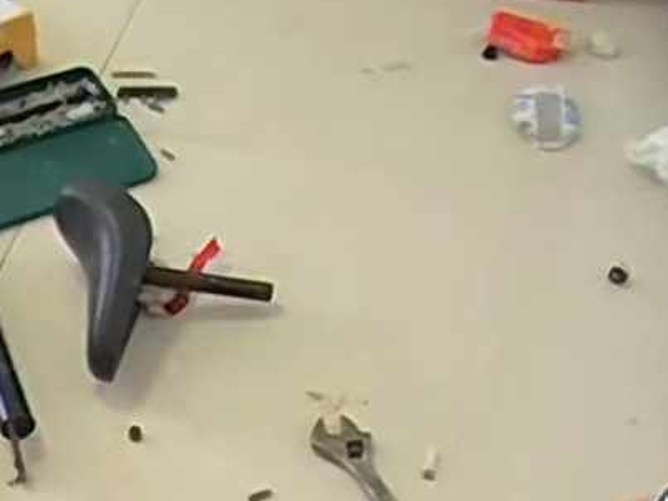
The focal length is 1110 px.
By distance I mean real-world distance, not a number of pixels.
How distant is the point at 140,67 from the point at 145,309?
20.43 inches

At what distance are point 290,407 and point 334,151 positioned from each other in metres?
0.420

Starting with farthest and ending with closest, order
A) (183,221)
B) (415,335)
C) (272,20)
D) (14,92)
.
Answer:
1. (272,20)
2. (14,92)
3. (183,221)
4. (415,335)

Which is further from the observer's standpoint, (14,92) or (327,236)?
(14,92)

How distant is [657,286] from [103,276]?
585 millimetres

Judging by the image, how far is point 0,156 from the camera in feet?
4.354

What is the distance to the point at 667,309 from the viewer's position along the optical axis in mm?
1180

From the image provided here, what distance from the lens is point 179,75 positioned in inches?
60.57

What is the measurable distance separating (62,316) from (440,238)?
428mm

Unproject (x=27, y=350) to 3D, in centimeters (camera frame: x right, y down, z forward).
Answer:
(-31.2, 10.2, 112.5)

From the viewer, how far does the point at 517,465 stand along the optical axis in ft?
3.400

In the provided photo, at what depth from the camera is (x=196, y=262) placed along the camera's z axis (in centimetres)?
122.1

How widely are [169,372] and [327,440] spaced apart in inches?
7.11

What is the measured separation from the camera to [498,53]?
151.8cm

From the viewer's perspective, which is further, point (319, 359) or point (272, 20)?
point (272, 20)

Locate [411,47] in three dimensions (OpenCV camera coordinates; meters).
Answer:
(0.109, -0.285, 1.554)

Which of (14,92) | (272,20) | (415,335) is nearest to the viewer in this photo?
(415,335)

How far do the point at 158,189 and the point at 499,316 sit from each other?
1.420ft

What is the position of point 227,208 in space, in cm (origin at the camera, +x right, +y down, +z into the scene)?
(-12.0, -4.8, 124.6)

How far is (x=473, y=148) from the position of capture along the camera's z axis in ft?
4.567

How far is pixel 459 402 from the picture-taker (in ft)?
3.539

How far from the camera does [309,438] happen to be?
3.460ft

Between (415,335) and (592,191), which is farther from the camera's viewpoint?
(592,191)
